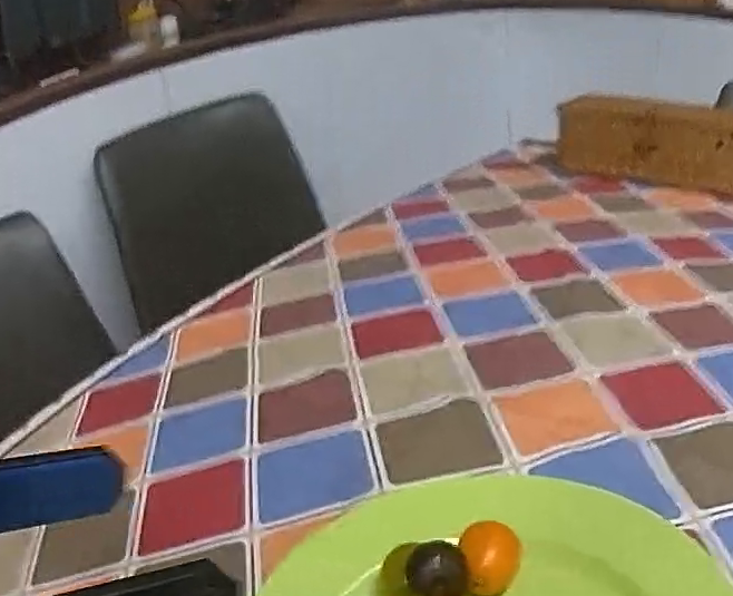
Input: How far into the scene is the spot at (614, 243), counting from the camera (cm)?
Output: 66.5cm.
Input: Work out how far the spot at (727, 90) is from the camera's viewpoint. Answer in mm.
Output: 1091mm.
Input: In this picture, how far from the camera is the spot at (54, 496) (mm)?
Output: 165mm.
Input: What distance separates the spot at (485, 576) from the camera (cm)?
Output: 27.2cm.
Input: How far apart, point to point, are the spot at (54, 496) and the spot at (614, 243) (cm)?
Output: 60.8cm.
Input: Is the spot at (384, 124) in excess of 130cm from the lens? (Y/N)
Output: Y.
